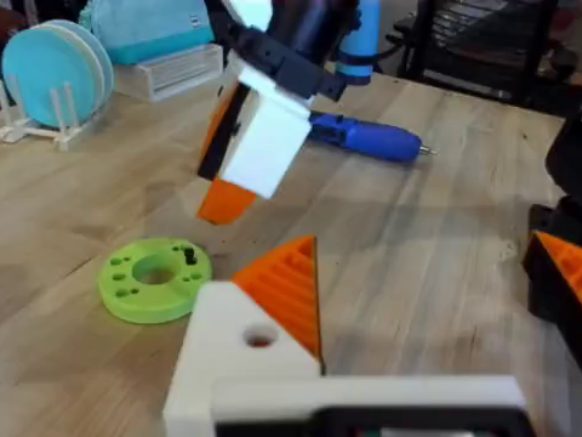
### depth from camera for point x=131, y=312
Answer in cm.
35.0 centimetres

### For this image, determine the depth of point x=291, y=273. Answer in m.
0.167 metres

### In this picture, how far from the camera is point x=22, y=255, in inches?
16.2 inches

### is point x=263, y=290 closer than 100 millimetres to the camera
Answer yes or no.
no

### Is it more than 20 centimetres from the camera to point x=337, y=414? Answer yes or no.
no

